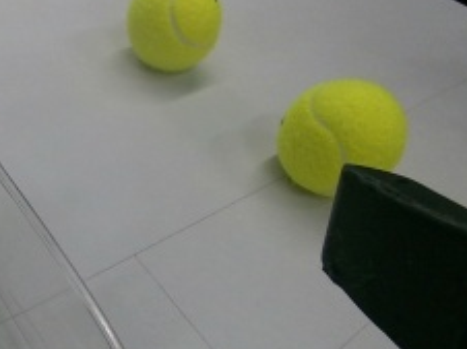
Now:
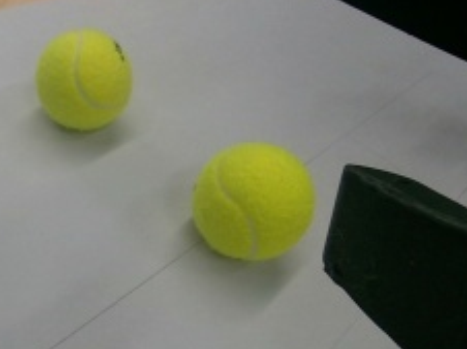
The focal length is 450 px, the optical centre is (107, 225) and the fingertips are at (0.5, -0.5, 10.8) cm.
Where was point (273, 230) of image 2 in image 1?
[365, 159]
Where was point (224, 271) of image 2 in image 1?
[304, 206]
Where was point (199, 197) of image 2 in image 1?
[288, 128]
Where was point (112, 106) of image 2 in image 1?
[202, 44]
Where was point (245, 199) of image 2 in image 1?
[339, 126]
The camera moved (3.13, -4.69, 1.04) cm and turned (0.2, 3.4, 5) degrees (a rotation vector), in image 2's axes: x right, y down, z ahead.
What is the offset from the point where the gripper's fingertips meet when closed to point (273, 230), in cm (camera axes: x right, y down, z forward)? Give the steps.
Match in image 1: (365, 159)
Lens distortion: small
Corrected for the turn = (365, 159) rotated by (-0.2, -3.4, -5) degrees = (324, 142)
Parallax in y = 142 - 230 = -88 px
Pixels from centre = 142 - 225 = -83 px
Depth = (focal length * move down - pixels from centre * move ahead) / parallax = (450 * (-4.69) - (-83) * 1.04) / (-88) = (-2110.5 - (-86.32)) / (-88) = -2024.18 / (-88) = 23.0 cm
Right of the camera = (x - centre x) * depth / focal length = (273 - 107) * 23.0 / 450 = 8.5 cm
Down from the camera = (y - centre y) * depth / focal length = (230 - 225) * 23.0 / 450 = 0.3 cm
From the fingertips = (right, down, depth) - fingertips = (8.5, 0.3, 23.0) - (0.5, -0.5, 10.8) = (8.0, 0.8, 12.2) cm
Between the fingers? no
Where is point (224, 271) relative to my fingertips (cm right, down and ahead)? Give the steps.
Match in image 1: (304, 206)
Lens distortion: small
Corrected for the turn = (304, 206) rotated by (-0.2, -3.4, -5) degrees = (271, 192)
Parallax in y = 192 - 271 = -79 px
Pixels from centre = 192 - 225 = -33 px
Depth = (focal length * move down - pixels from centre * move ahead) / parallax = (450 * (-4.69) - (-33) * 1.04) / (-79) = (-2110.5 - (-34.32)) / (-79) = -2076.18 / (-79) = 26.3 cm
Right of the camera = (x - centre x) * depth / focal length = (224 - 107) * 26.3 / 450 = 6.8 cm
Down from the camera = (y - centre y) * depth / focal length = (271 - 225) * 26.3 / 450 = 2.7 cm
From the fingertips = (right, down, depth) - fingertips = (6.8, 2.7, 26.3) - (0.5, -0.5, 10.8) = (6.3, 3.2, 15.5) cm
Between the fingers? no
